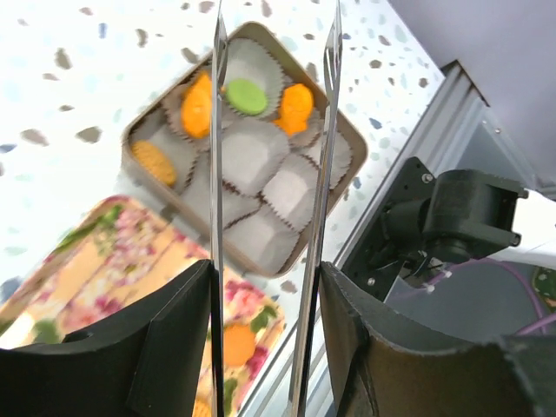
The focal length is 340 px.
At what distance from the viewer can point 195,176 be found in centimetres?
31.9

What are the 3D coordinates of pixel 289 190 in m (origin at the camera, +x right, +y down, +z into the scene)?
(0.007, -0.023, 0.373)

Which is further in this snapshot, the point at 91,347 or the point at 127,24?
the point at 127,24

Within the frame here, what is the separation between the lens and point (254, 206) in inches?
13.45

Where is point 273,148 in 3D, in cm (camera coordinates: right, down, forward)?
(-1.1, -6.8, 36.4)

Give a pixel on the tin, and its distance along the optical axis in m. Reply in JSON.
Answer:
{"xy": [127, 155], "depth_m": 0.259}

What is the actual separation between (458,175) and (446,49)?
0.984 ft

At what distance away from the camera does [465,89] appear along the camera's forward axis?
53.8 cm

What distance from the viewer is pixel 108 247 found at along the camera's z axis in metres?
0.294

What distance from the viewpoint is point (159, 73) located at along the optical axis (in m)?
0.330

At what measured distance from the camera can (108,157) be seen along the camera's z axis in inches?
11.94

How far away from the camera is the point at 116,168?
30.6 centimetres

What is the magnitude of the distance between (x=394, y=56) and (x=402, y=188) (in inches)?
7.58

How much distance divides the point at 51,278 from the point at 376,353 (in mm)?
296

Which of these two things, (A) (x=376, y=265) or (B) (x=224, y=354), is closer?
(B) (x=224, y=354)

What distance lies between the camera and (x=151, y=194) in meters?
0.316

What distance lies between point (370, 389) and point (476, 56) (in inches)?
22.98

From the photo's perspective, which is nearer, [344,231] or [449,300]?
[344,231]
